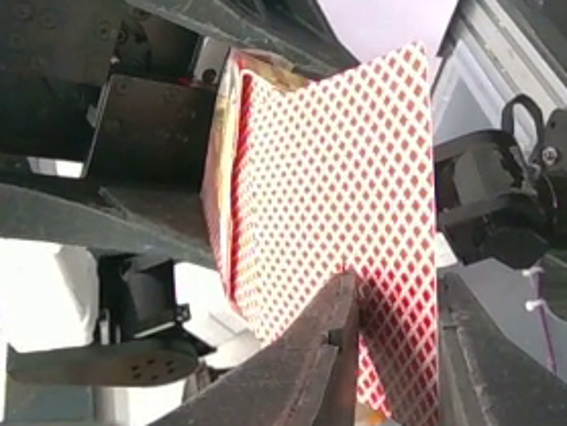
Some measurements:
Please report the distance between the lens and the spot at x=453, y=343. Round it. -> The spot at x=453, y=343 sits about 10 cm away.
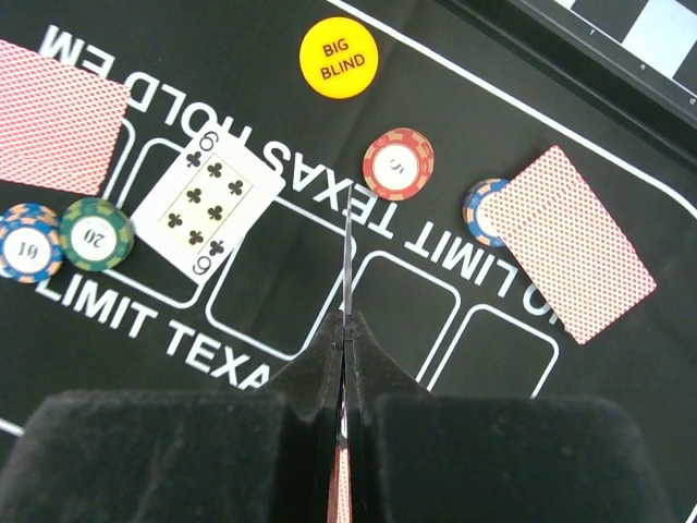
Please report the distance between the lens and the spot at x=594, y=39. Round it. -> The spot at x=594, y=39 sits about 24 cm away.
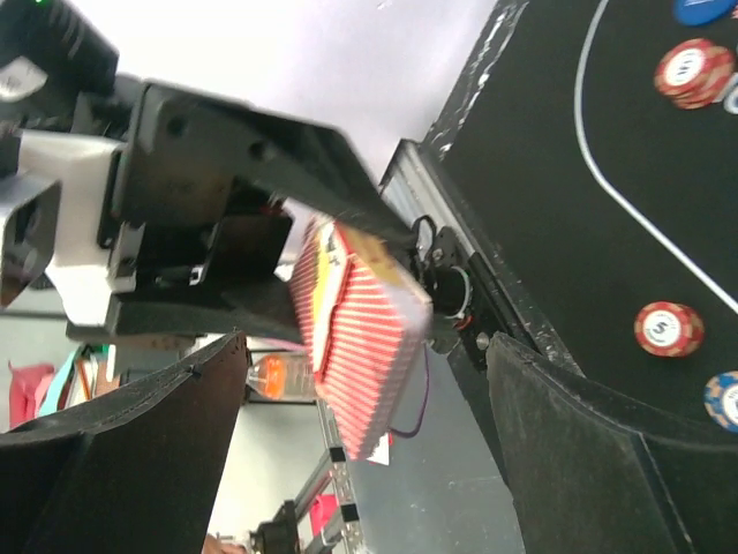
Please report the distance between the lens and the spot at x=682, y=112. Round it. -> The spot at x=682, y=112 sits about 35 cm away.
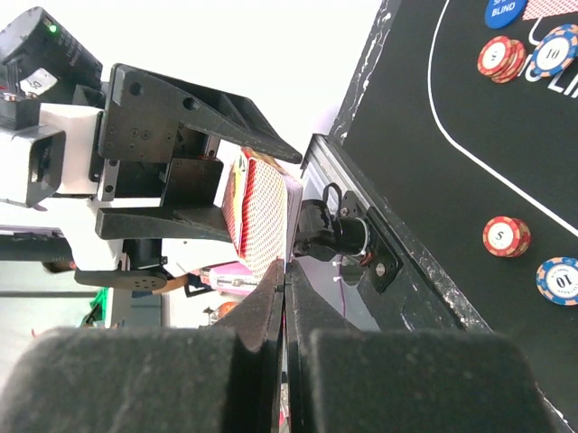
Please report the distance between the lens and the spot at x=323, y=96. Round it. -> The spot at x=323, y=96 sits about 76 cm away.
